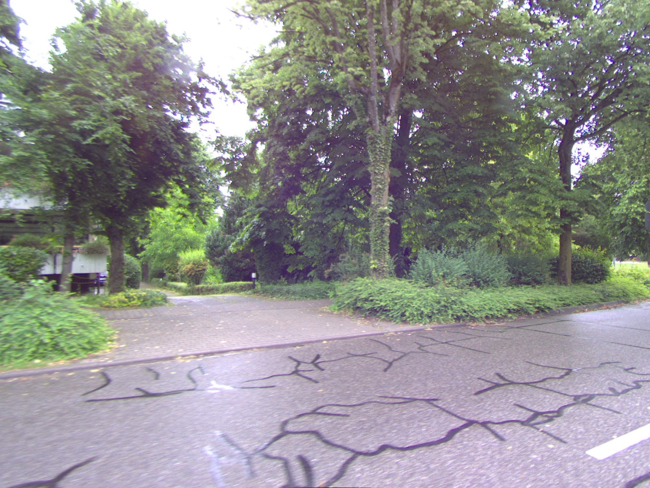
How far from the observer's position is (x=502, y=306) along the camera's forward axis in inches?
388

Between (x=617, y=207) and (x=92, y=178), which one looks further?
(x=617, y=207)

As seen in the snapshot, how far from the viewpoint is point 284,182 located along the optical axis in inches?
655

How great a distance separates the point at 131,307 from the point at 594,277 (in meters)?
15.9

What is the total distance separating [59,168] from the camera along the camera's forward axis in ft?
32.4

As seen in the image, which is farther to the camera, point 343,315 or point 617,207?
point 617,207

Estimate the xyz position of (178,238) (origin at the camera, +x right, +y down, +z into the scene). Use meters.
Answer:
(-13.08, -0.44, 36.25)

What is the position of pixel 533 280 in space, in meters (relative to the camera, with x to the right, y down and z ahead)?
(6.66, 1.11, 12.58)

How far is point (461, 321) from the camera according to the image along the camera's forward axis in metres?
9.12

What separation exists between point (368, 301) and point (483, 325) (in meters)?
2.71

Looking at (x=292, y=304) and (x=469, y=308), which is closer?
(x=469, y=308)

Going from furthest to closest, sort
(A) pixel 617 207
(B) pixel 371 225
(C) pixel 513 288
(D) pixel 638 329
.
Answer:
1. (A) pixel 617 207
2. (C) pixel 513 288
3. (B) pixel 371 225
4. (D) pixel 638 329

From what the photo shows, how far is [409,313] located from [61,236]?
8.92 m

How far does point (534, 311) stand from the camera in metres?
10.6

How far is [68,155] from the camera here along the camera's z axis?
29.4 feet

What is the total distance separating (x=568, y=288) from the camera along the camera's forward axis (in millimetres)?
12084

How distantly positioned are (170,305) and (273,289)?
4901mm

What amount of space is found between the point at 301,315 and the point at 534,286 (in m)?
7.08

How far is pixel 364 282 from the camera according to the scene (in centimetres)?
999

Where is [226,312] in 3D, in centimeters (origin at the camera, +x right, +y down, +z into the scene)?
(-238, 158, 969)

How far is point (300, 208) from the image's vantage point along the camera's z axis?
2037 cm

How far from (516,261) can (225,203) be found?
17.4 m

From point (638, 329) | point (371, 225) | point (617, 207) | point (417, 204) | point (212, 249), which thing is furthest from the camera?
point (617, 207)
